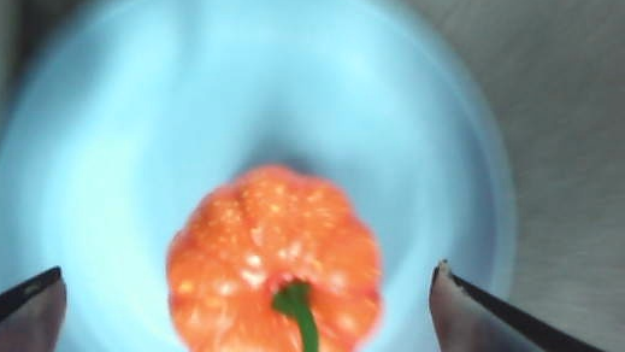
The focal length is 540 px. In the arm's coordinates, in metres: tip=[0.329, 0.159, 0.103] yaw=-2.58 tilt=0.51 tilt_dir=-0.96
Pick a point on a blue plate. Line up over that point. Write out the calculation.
Blue plate: at (217, 64)
Where the gripper would land: (251, 274)
Gap right in the picture ≈ -0.016 m
Gap up in the picture ≈ 0.087 m
Picture right, in the arm's axes = (cos(yaw), sin(yaw)) = (cos(-2.58), sin(-2.58)) = (-0.846, -0.533)
Picture up, in the arm's axes = (-sin(yaw), cos(yaw)) = (0.533, -0.846)
Move = gap right · picture right + gap up · picture up = -0.016 · (-0.846, -0.533) + 0.087 · (0.533, -0.846) = (0.060, -0.065) m
Target = tip + move = (0.329, 0.159) + (0.060, -0.065) = (0.389, 0.094) m
Distance to move = √(0.060² + (-0.065)²) = 0.088 m
Lined up to begin with (within 0.02 m)? 0.088 ≥ 0.02, so no
